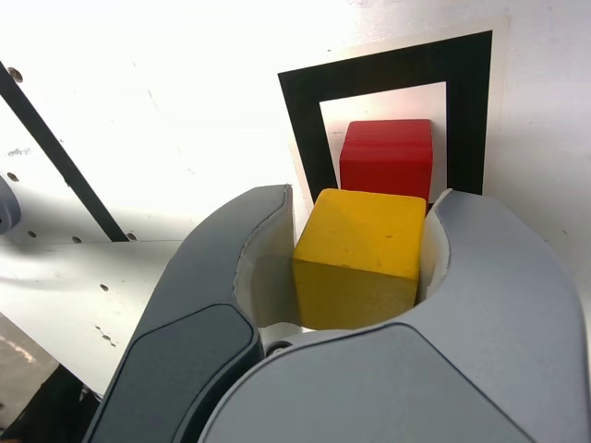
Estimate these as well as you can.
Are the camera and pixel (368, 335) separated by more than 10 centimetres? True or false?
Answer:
false
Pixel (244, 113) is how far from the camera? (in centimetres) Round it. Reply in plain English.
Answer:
The depth of pixel (244, 113) is 20 centimetres.
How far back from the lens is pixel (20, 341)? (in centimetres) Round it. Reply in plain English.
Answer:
The range from the camera to pixel (20, 341) is 287 centimetres.
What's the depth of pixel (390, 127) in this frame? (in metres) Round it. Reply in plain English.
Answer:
Pixel (390, 127) sits 0.18 metres from the camera.
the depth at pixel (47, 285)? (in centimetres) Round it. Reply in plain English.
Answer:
Pixel (47, 285) sits 40 centimetres from the camera.
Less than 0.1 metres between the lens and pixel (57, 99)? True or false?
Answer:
false
